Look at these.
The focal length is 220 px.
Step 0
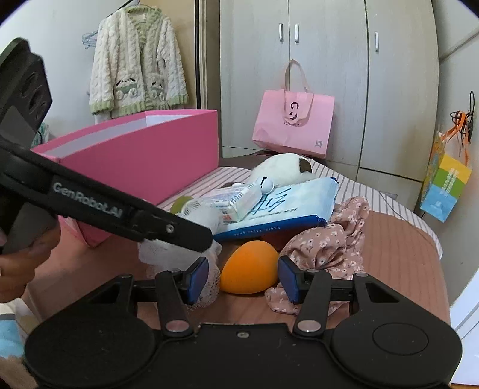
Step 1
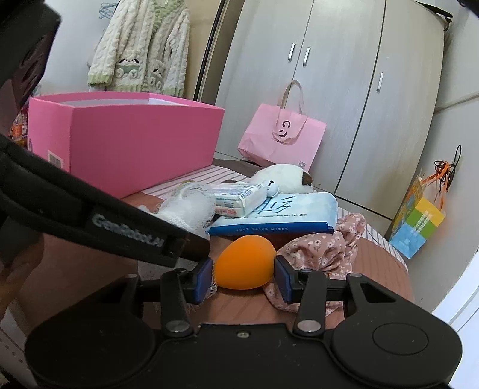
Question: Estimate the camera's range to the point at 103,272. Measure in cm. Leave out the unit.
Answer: 14.2

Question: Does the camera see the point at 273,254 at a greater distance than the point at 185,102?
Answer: No

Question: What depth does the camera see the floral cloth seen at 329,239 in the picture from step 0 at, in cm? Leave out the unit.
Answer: 15.1

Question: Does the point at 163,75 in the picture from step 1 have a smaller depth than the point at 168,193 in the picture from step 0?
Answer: No

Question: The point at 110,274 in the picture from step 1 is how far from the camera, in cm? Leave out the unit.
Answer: 14.3

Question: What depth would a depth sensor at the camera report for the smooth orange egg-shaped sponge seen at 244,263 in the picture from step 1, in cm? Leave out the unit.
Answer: 14.5

